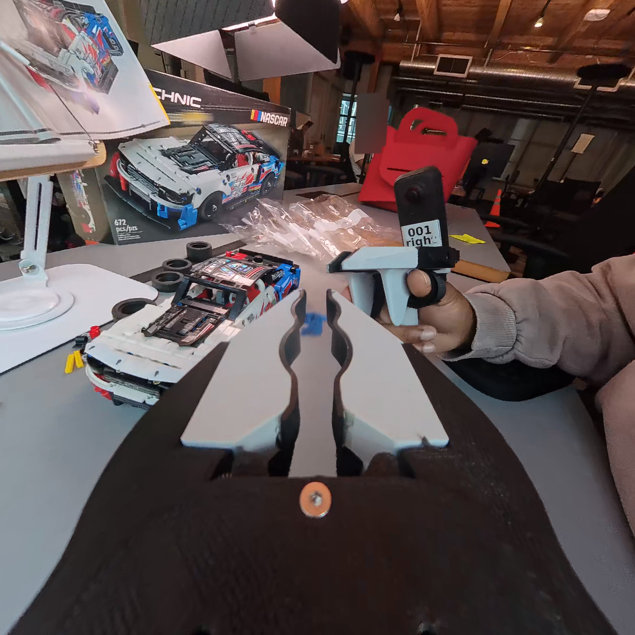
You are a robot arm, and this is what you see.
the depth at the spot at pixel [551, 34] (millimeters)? 4495mm
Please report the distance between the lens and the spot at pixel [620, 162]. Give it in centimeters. 469cm
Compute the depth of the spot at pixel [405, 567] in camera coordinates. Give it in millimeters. 42mm
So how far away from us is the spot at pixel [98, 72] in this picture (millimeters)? 319mm
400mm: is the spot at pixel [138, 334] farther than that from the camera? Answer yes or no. no
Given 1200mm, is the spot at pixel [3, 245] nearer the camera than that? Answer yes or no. no
